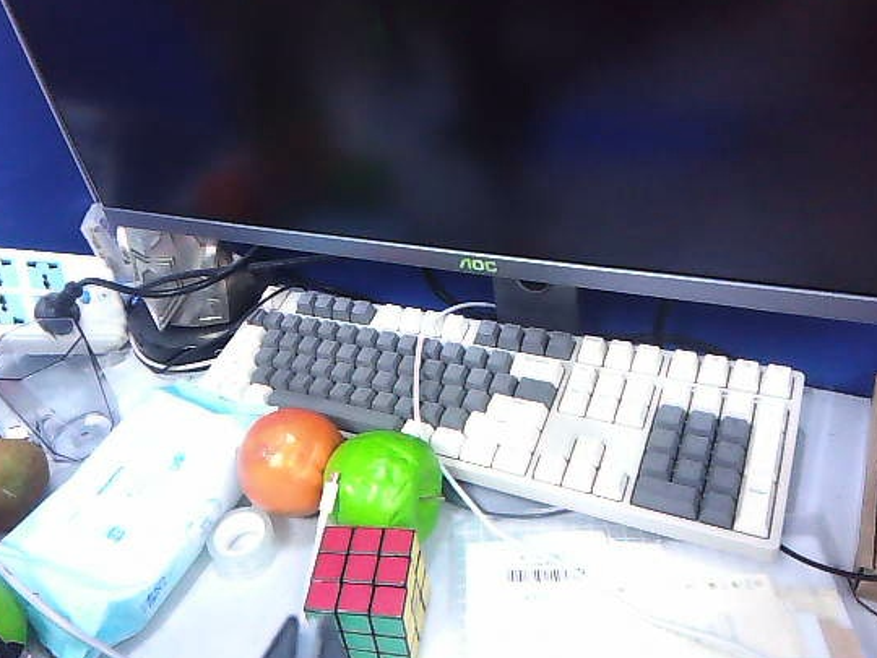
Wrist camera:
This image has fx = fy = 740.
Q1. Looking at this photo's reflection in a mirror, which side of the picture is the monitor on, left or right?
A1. Left.

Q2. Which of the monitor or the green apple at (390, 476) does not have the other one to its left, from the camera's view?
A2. The green apple.

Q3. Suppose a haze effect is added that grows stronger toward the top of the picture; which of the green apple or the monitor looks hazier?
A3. The monitor.

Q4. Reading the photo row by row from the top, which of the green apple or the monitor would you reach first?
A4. The monitor.

